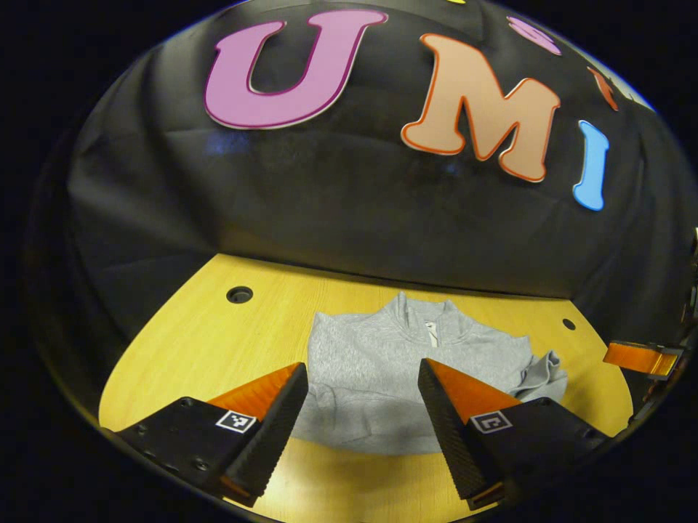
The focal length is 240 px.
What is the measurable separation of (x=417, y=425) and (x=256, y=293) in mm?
375

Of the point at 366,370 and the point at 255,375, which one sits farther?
the point at 366,370

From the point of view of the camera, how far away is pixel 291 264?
0.525m

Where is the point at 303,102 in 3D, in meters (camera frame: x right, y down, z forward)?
(-0.082, -0.303, 0.299)

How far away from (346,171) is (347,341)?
1.047ft

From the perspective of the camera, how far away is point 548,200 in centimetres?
33.4

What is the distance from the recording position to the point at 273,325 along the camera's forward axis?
0.355 m

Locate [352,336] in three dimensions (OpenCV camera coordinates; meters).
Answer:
(0.004, 0.134, 0.348)

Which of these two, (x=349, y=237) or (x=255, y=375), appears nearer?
(x=255, y=375)

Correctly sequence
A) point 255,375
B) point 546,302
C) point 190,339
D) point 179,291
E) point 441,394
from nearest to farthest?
point 441,394
point 255,375
point 190,339
point 179,291
point 546,302

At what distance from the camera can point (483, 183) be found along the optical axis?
1.150 feet

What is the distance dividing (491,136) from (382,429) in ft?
1.707

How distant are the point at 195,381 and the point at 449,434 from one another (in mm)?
319

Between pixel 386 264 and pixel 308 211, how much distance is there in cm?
20.2

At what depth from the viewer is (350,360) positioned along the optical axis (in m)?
0.309

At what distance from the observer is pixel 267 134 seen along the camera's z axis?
13.51 inches

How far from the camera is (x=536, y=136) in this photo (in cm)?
26.6

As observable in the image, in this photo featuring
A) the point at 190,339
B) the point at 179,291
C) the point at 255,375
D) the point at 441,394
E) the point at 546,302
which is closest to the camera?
the point at 441,394

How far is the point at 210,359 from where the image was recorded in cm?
27.1

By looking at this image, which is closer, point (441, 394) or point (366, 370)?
point (441, 394)

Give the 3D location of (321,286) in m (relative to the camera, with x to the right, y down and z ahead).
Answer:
(-0.056, 0.058, 0.472)

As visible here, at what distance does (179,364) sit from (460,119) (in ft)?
2.039

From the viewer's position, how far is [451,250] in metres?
0.440
